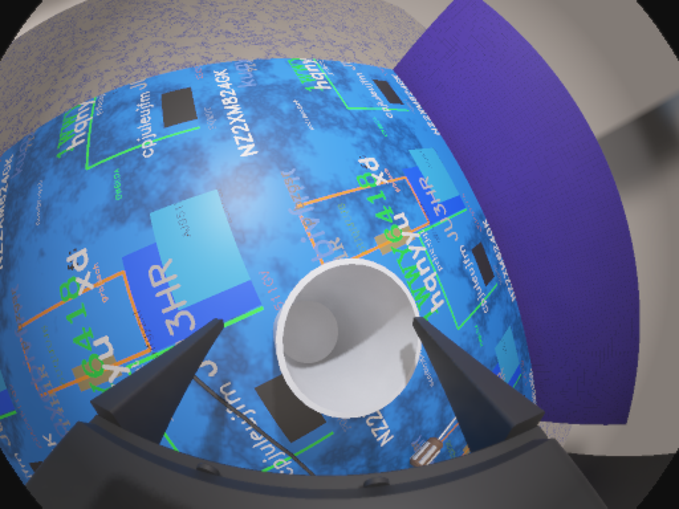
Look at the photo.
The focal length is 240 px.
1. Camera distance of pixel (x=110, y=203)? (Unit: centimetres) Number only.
14.4
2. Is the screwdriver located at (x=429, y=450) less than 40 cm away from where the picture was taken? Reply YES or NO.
YES.
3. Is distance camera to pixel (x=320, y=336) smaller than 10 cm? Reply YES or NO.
NO.
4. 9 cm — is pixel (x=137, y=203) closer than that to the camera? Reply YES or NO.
NO.
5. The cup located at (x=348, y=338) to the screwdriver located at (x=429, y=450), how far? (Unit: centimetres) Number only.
17.2
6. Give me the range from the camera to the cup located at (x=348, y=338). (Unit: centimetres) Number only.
18.8
